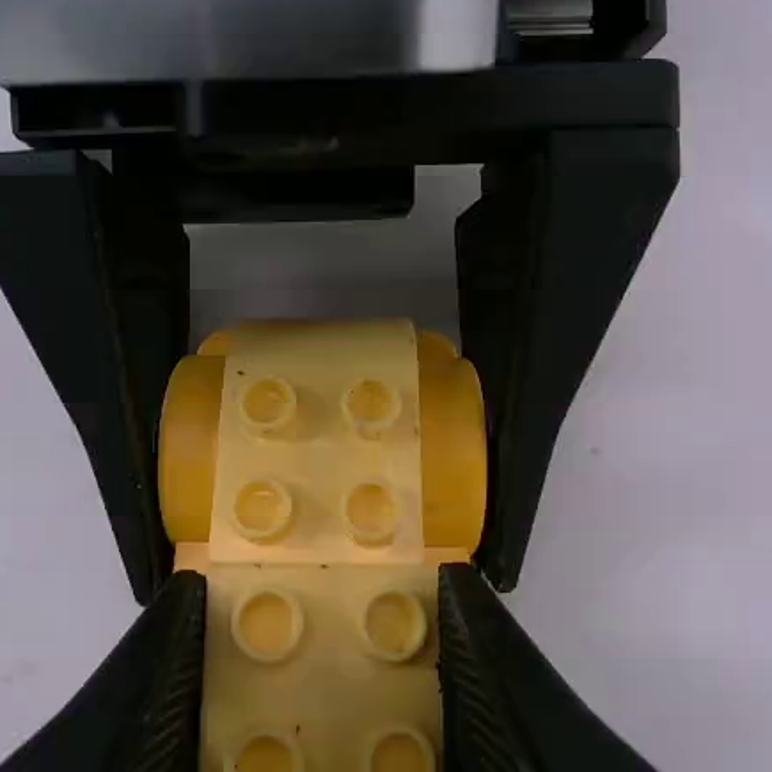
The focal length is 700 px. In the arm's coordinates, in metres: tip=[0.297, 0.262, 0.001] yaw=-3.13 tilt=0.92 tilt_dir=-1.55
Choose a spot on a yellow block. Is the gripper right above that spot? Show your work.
Yellow block: at (332, 680)
Where the gripper would land: (332, 609)
Gap right in the picture ≈ 0.000 m
Gap up in the picture ≈ -0.009 m
Picture right, in the arm's axes = (cos(yaw), sin(yaw)) = (cos(-3.13), sin(-3.13)) = (-1.000, -0.012)
Picture up, in the arm's axes = (-sin(yaw), cos(yaw)) = (0.012, -1.000)
Move = gap right × picture right + gap up × picture up = 0.000 × (-1.000, -0.012) + (-0.009) × (0.012, -1.000) = (0.000, 0.009) m
Goal = tip + move = (0.297, 0.262) + (0.000, 0.009) = (0.297, 0.271) m
Length of the move = √(0.000² + 0.009²) = 0.009 m
Lined up (within 0.02 m)? 0.009 < 0.02, so yes
